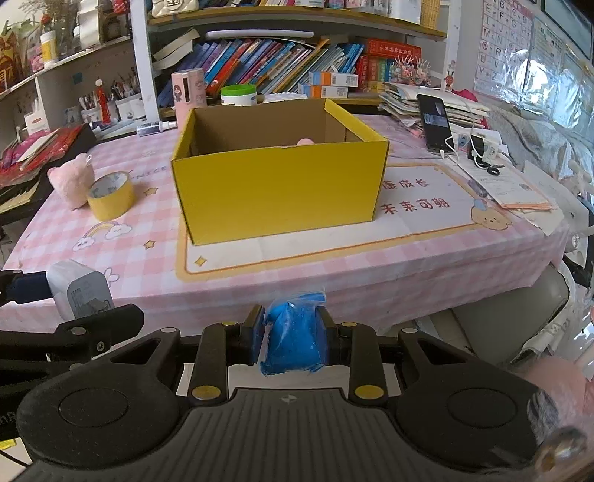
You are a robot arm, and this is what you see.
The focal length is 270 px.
Where in the image do you see the yellow tape roll, and how far from the camera (in inches)?
Answer: (110, 199), 14.3 inches
distance camera the point at (151, 247)
Tell me briefly.
Answer: 13.2 inches from the camera.
Is the point at (424, 31) nearer the camera than the point at (261, 242), or is it the reverse? Tell me briefly.
Answer: The point at (261, 242), I think.
which is nearer, the open yellow cardboard box at (278, 193) or the point at (158, 50)
Answer in a sentence.
Answer: It's the open yellow cardboard box at (278, 193).
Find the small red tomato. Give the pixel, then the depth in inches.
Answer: I can't find the small red tomato in this picture.
